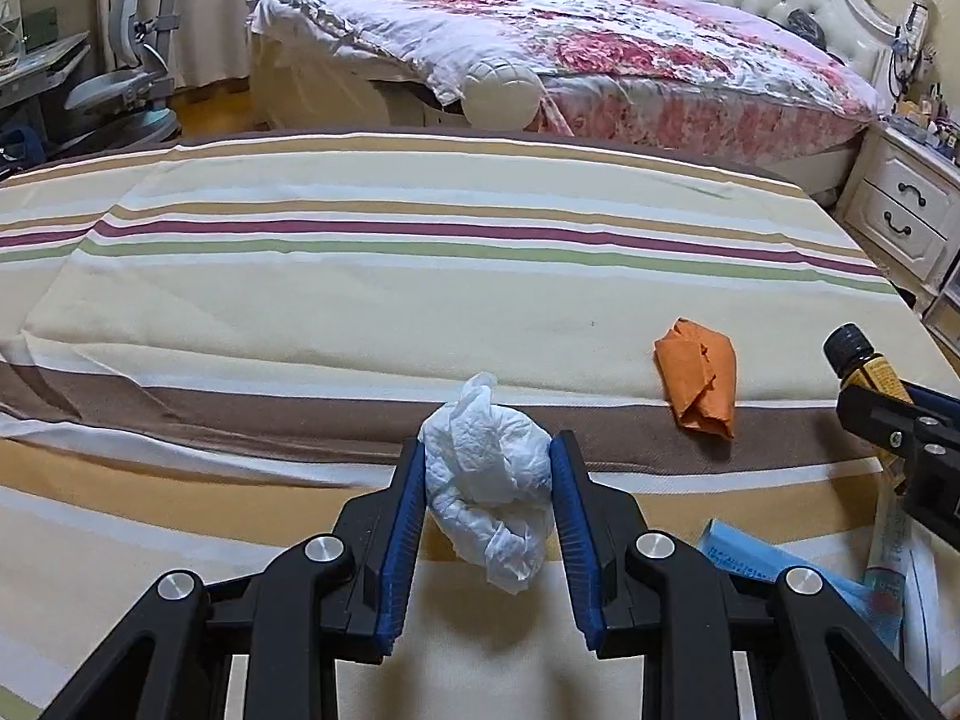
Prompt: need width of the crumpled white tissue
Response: Approx. 42 mm

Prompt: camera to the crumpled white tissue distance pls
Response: Approx. 108 mm

